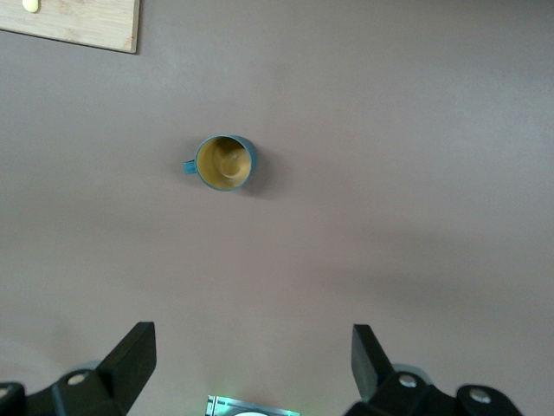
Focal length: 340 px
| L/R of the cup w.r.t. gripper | left |
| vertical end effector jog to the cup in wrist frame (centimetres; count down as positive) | -9.6 |
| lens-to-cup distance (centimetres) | 56.8 |
